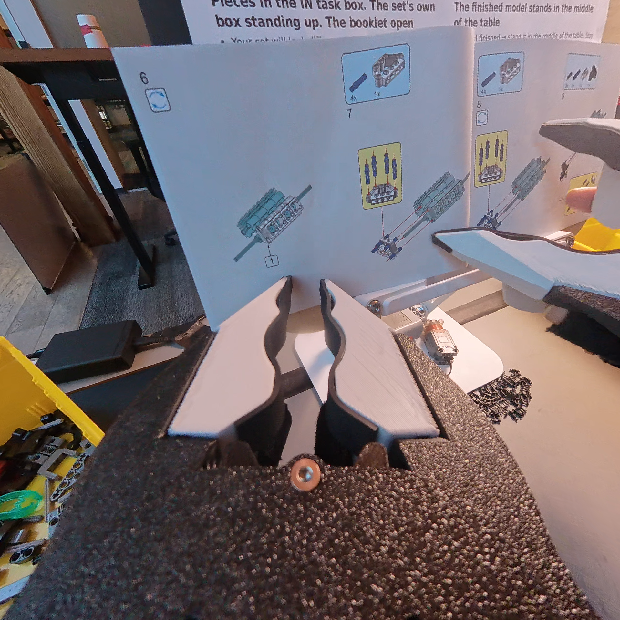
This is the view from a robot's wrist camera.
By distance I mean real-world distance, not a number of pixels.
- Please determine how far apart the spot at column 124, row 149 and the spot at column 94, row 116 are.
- Roughly 0.84 m.
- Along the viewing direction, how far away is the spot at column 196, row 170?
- Its depth is about 0.12 m.
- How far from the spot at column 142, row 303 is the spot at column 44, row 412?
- Best guess: 1.37 m.
